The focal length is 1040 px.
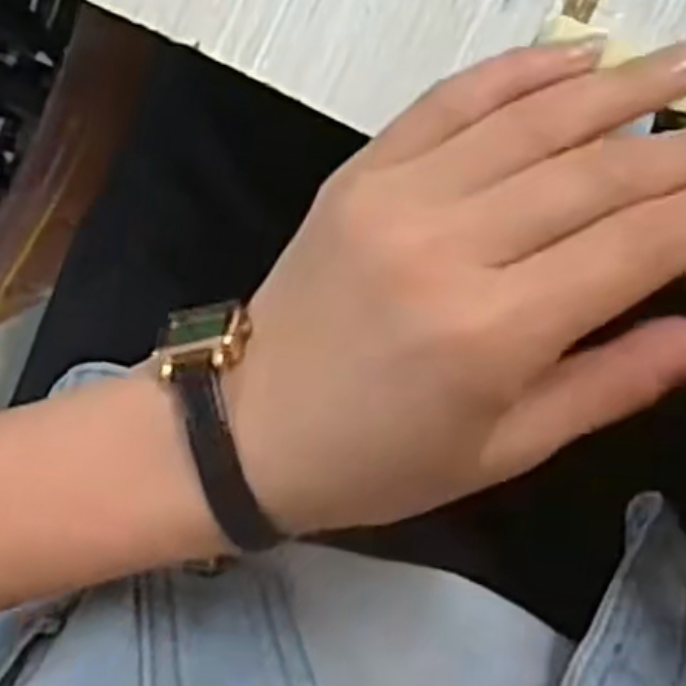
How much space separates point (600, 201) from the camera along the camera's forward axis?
216 mm

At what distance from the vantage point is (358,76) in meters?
0.301

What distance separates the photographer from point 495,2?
296 mm

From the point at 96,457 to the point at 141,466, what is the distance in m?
0.011

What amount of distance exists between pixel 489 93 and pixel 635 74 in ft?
0.114

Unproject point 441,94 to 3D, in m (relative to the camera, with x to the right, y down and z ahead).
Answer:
(0.023, -0.057, 0.233)

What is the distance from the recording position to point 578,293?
0.694ft

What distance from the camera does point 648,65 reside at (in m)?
0.231

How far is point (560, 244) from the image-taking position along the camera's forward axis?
21.3 cm

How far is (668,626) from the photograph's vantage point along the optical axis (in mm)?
376

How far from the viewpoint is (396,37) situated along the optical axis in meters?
0.299

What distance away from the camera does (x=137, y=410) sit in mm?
255

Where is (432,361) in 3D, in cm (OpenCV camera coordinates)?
(1.8, 0.3, 21.2)

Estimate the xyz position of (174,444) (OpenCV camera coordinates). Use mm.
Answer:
(-39, 23, 253)
